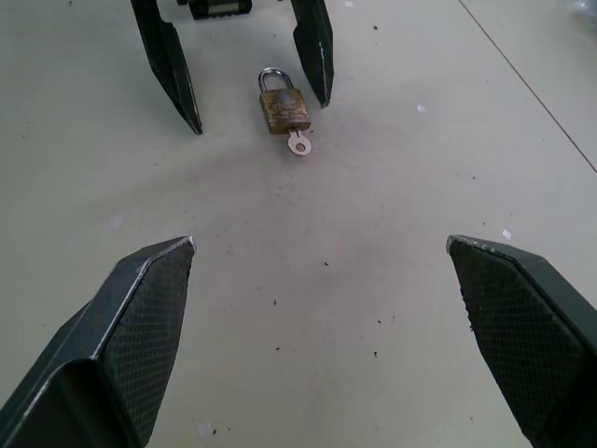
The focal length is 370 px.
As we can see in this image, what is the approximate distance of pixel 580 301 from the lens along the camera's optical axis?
0.06m

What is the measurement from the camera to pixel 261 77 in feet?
0.72

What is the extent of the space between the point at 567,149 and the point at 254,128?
0.713 ft

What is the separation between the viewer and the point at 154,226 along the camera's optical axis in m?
0.17

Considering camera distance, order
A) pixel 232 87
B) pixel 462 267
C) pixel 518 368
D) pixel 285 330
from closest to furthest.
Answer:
1. pixel 518 368
2. pixel 462 267
3. pixel 285 330
4. pixel 232 87

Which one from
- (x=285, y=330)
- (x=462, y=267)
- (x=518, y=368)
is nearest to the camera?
(x=518, y=368)

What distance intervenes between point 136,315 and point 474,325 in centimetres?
7.6

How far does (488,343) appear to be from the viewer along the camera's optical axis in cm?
8.2

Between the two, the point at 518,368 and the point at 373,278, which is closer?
the point at 518,368

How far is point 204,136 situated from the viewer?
0.649 feet

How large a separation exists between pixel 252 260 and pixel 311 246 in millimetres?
30

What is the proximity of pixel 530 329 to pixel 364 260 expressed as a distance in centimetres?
11.7

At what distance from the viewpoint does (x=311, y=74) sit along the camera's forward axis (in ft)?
0.69

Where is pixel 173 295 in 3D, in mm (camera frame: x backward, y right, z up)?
(-85, -28, -17)

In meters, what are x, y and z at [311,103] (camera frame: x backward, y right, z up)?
(-0.221, 0.011, 0.072)

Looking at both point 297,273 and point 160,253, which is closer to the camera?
point 160,253

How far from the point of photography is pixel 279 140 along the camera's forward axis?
0.21 metres

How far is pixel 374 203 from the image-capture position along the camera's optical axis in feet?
0.66

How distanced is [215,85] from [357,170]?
0.314ft

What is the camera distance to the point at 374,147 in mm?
217

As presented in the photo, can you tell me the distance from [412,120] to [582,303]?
0.19 m

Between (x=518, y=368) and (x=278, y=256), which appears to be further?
(x=278, y=256)

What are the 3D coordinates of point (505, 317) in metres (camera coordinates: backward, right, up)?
(-0.075, 0.043, -0.019)
